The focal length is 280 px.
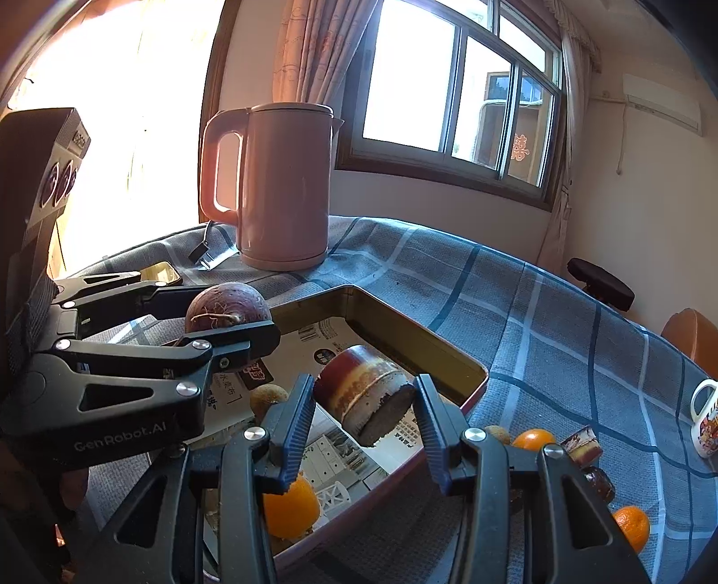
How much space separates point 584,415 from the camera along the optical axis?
19.2 centimetres

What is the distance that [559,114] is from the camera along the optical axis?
52.49 inches

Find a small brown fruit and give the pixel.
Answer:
(267, 399)

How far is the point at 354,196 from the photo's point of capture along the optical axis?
112.6 cm

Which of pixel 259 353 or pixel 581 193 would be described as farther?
pixel 581 193

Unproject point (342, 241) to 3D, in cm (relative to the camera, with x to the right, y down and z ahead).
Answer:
(-3.2, -11.0, 44.1)

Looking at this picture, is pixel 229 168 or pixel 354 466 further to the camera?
pixel 229 168

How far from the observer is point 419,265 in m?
0.374

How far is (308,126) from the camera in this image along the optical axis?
0.286 meters

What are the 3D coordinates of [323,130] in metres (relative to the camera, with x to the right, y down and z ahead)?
(-0.051, -0.234, 0.303)

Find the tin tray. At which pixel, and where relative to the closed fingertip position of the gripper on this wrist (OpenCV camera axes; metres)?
(417, 346), offset (0.043, -0.007, 0.088)

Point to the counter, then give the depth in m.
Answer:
(560, 324), 0.293 m

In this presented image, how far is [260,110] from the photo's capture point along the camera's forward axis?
0.855 ft

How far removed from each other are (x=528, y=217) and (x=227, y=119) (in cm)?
207.9

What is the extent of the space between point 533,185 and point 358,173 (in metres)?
1.508

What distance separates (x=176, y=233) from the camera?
372 mm

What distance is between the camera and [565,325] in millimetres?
290

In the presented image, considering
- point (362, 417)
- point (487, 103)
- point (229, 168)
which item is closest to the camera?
point (362, 417)

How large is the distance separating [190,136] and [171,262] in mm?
770

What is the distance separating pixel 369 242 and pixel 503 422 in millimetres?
324
